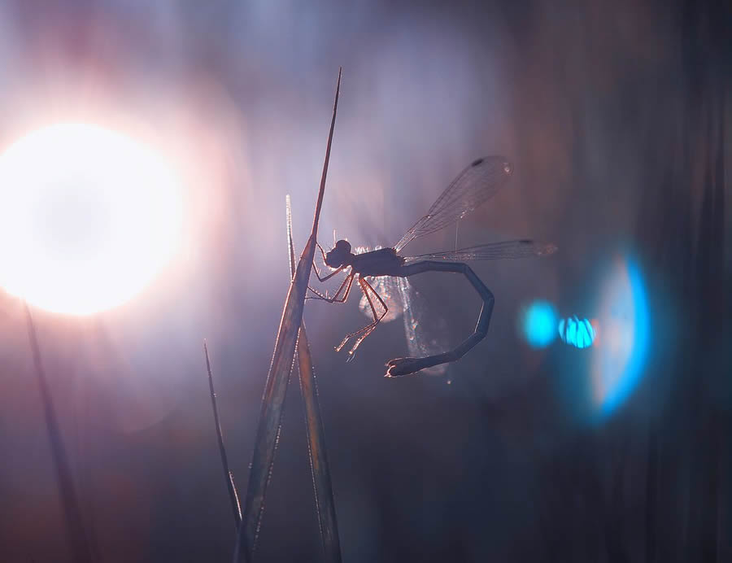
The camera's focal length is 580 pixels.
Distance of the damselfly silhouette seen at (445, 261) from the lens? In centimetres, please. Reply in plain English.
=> 8 centimeters, roughly.
